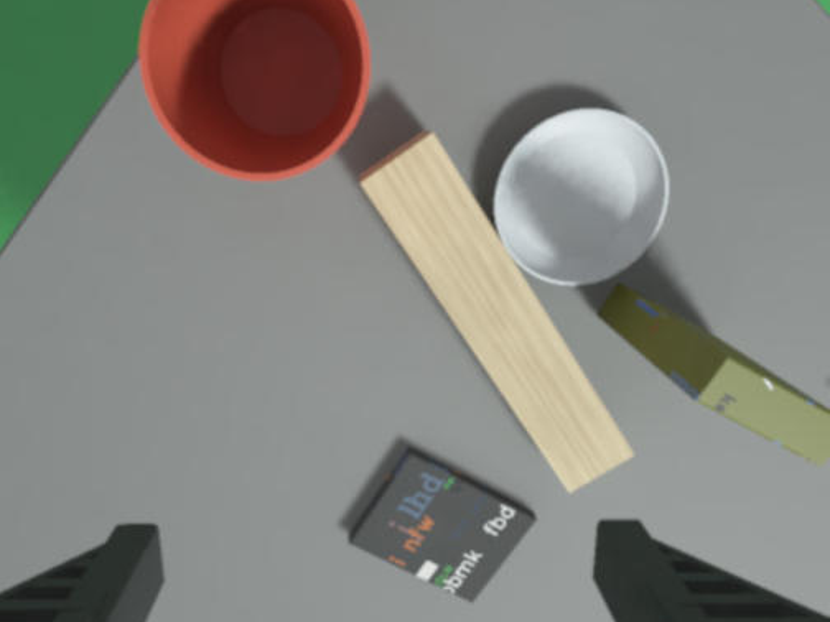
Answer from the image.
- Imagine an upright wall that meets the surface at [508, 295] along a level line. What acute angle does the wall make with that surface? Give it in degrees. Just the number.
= 90
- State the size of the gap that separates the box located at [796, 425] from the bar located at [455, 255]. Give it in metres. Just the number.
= 0.02
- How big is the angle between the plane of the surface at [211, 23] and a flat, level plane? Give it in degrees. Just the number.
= 84
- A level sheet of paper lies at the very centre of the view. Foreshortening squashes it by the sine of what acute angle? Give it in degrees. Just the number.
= 72
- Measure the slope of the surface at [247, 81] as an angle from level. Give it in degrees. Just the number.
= 0
